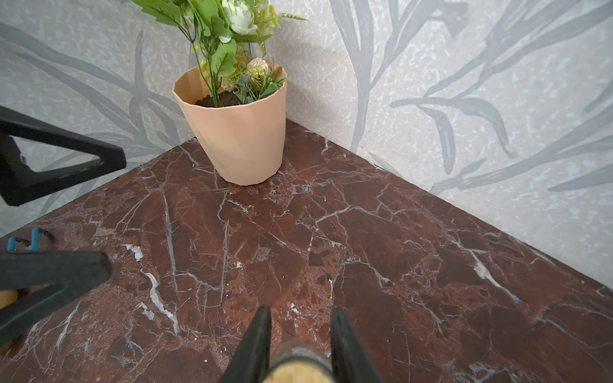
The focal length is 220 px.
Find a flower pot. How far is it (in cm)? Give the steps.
Location: (239, 133)
Endpoints: (187, 121), (284, 136)
Size in pixels = √((284 − 187)² + (136 − 121)²) = 98 px
Actual size ≈ 17.2 cm
Distance from the camera = focal length × actual size / size in pixels = 220 × 17.2 / 98 = 38.6 cm
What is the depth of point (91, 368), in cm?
27.9
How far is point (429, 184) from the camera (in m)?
0.468
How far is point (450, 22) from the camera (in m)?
0.320
